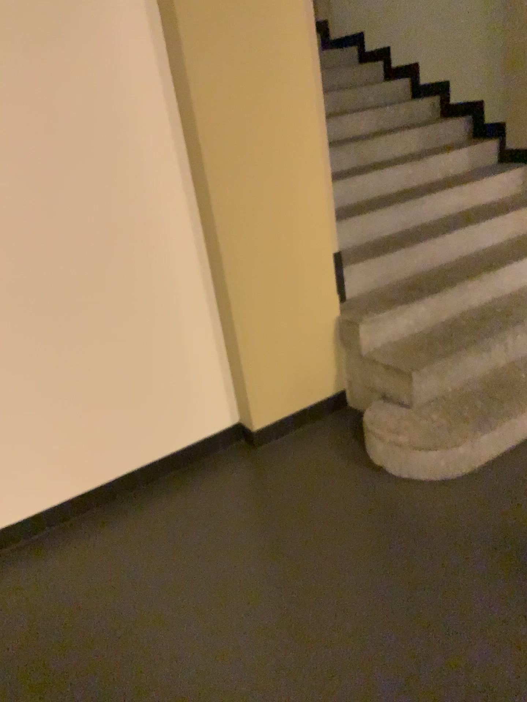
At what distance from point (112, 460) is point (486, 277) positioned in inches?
79.7

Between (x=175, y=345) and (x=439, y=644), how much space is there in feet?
4.72

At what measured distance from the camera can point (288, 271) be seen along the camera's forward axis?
8.24 ft

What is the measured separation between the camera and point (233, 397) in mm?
2648

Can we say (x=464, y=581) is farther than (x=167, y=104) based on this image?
No

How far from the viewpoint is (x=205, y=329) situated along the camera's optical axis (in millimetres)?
2494

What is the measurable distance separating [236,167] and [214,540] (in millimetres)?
1395

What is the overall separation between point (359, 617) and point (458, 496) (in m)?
0.64

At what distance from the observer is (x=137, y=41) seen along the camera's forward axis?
2.07m

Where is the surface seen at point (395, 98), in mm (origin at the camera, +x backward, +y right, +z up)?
(-4457, 1005, 1849)

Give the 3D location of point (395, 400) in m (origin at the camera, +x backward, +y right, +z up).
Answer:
(-2.50, 0.56, -0.24)

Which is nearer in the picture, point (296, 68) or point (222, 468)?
point (296, 68)

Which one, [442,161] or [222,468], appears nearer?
[222,468]

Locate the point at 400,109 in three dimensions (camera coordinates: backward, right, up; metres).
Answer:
(-4.31, 1.01, 1.71)

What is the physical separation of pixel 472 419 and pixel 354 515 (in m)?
0.62

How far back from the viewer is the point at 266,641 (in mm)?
1678

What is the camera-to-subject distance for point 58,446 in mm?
2275

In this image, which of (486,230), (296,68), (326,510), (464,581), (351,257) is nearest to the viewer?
(464,581)

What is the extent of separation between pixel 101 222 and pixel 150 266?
0.84 ft

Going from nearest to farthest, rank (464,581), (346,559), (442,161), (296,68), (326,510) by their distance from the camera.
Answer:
(464,581) → (346,559) → (326,510) → (296,68) → (442,161)

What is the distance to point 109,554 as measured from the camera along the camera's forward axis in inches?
83.7

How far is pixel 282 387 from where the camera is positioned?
2.65 m

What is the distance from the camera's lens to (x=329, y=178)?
11.7ft
